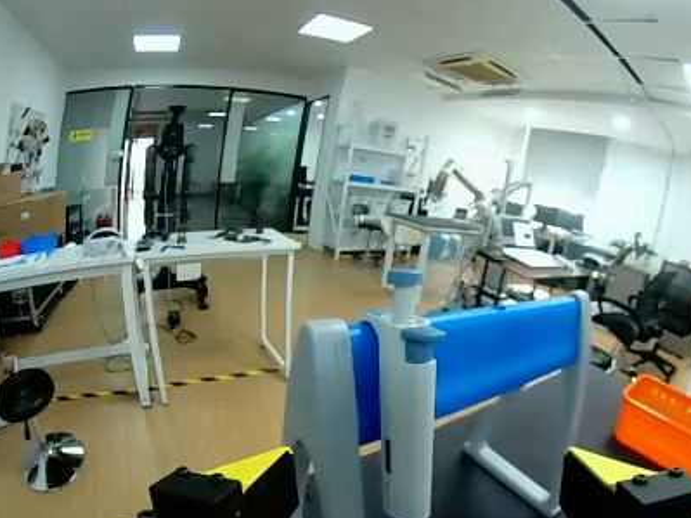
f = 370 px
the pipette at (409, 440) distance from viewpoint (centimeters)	17.2
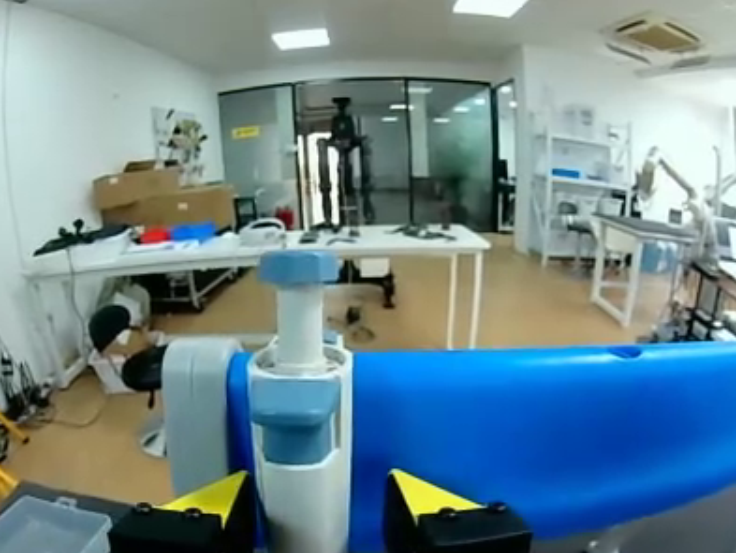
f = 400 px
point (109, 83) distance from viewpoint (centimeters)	261.9
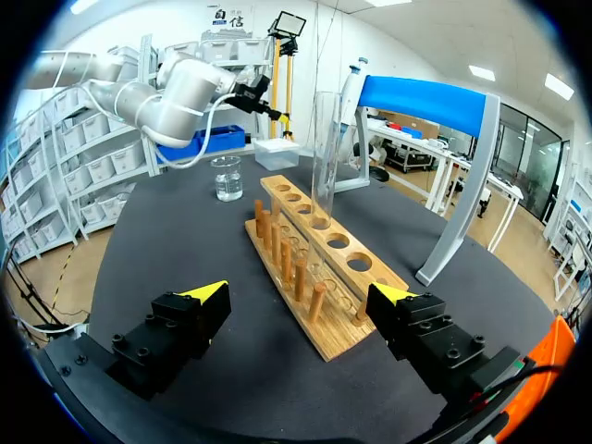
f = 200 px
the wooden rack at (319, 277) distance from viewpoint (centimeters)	22.3
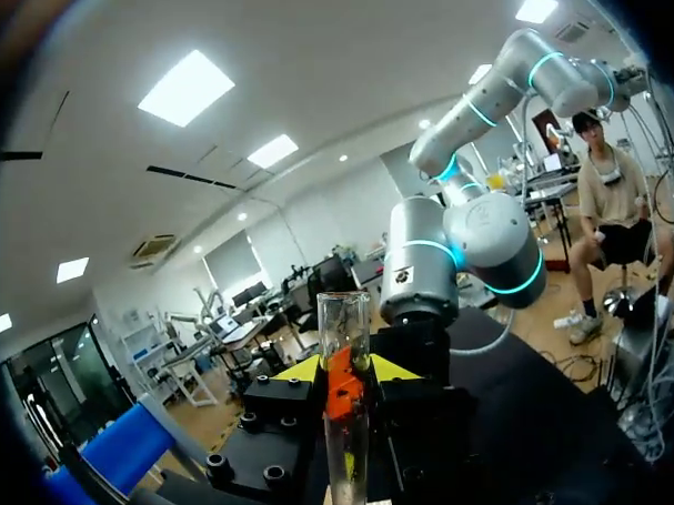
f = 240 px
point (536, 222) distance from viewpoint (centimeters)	284.6
